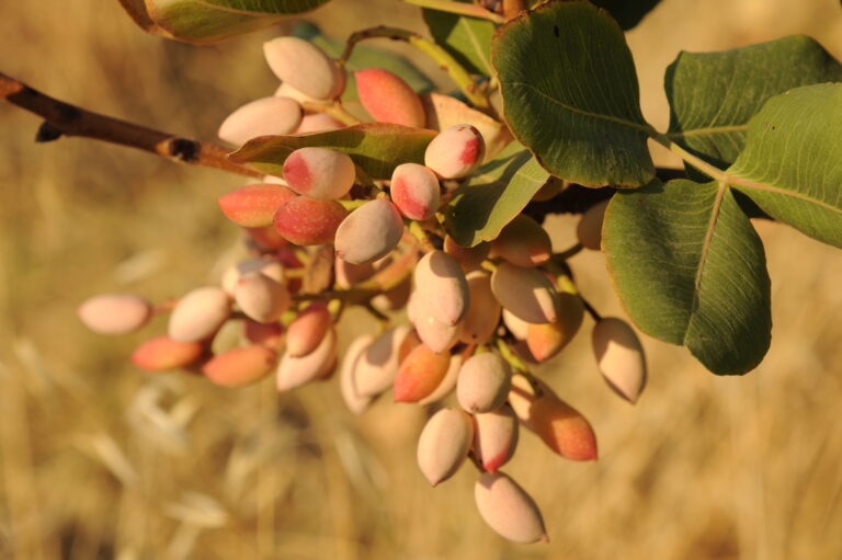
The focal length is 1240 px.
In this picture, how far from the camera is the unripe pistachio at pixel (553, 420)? 0.287m
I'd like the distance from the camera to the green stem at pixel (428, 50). 0.295m
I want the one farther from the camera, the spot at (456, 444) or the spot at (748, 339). the spot at (456, 444)
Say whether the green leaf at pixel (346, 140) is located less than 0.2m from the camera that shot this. no
